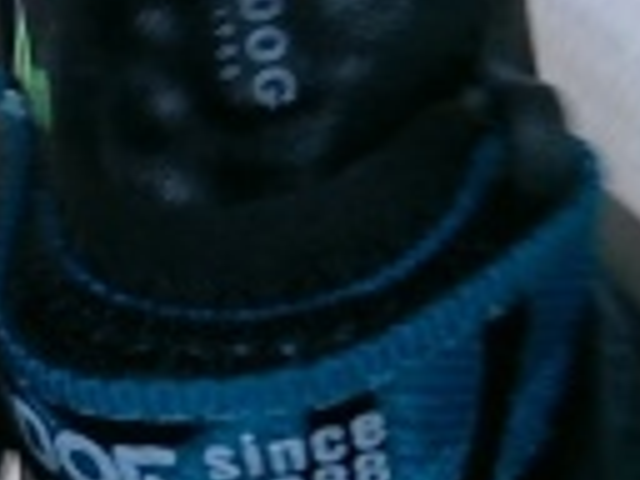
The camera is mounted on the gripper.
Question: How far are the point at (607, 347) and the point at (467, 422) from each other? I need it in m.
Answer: My estimate is 0.011 metres.

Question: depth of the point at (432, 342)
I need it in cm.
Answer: Maybe 7.6 centimetres.

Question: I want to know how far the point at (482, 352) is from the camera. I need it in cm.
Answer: Looks like 7.8 centimetres.

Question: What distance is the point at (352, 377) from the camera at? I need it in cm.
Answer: The point at (352, 377) sits about 7.4 centimetres away.

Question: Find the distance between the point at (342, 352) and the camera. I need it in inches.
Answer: It's roughly 2.9 inches from the lens.

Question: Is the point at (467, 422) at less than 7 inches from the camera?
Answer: yes

